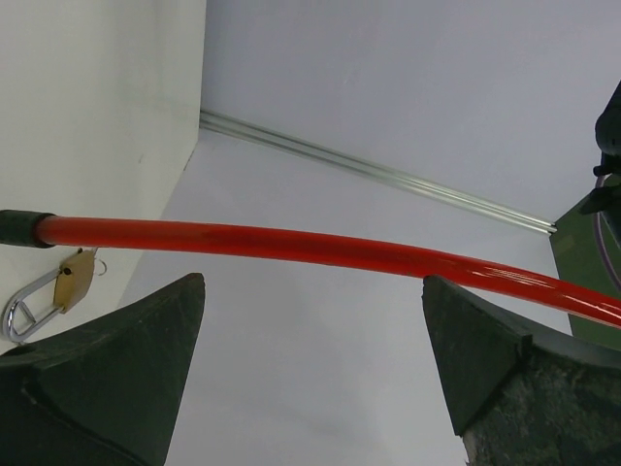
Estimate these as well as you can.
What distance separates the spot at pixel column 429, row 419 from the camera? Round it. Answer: approximately 63 centimetres
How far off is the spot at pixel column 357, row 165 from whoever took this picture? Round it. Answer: approximately 92 centimetres
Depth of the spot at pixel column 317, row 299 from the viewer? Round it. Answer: approximately 71 centimetres
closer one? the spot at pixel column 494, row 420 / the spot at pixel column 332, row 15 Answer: the spot at pixel column 494, row 420
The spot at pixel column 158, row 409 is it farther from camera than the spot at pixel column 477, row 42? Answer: no
